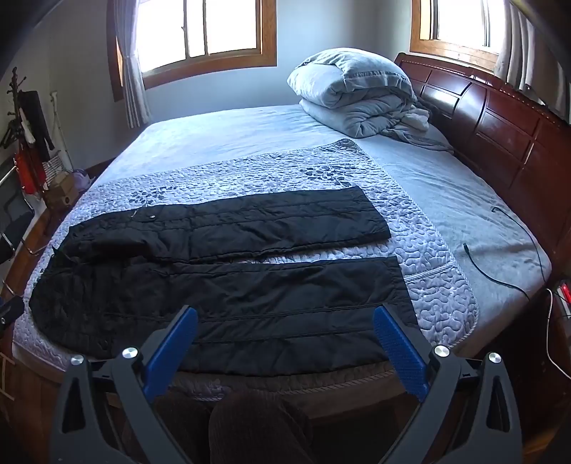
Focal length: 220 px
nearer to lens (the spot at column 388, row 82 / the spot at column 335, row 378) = The spot at column 335, row 378.
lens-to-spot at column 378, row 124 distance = 36 inches.
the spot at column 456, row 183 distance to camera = 25 inches.
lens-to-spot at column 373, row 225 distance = 18 inches.
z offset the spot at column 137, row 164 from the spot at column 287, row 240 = 15 inches.
